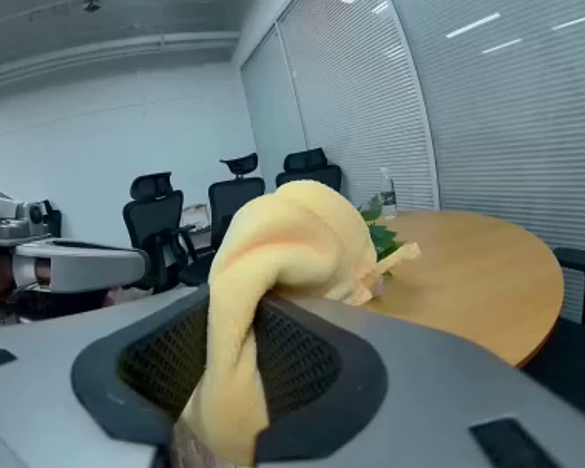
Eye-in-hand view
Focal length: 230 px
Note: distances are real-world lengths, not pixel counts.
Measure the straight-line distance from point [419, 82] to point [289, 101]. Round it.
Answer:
4 feet
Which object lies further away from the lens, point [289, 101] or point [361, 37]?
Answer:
point [289, 101]
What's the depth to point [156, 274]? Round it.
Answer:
5 feet
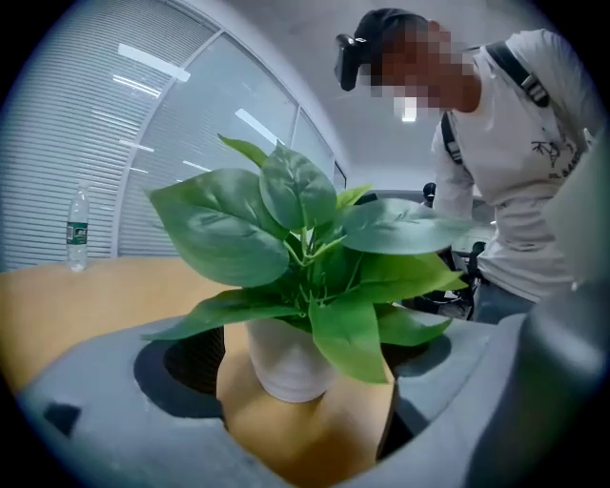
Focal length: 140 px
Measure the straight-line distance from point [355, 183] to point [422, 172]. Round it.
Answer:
5 feet
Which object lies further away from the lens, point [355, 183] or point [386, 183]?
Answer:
point [355, 183]
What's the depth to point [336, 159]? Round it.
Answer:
8 feet
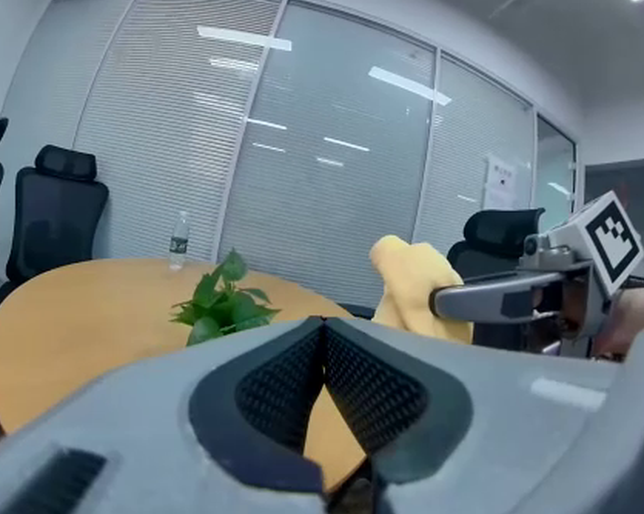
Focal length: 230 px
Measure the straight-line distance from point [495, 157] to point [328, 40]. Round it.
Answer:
5 feet
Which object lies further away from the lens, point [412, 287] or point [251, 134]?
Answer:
point [251, 134]
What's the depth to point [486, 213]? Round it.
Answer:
3 feet
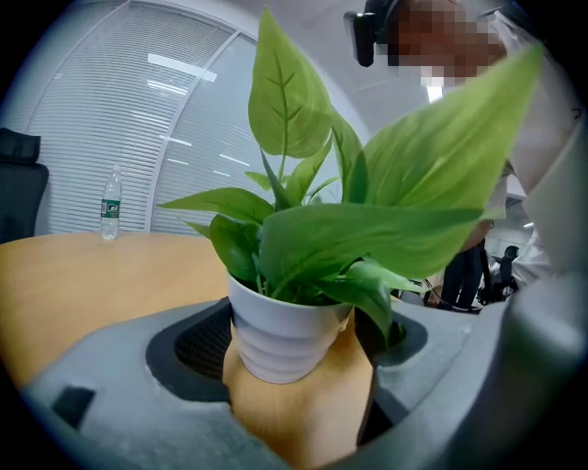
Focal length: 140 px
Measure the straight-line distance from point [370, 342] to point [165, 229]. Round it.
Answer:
3 feet
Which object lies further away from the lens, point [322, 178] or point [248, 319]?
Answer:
point [322, 178]
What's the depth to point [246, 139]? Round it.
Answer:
3 feet
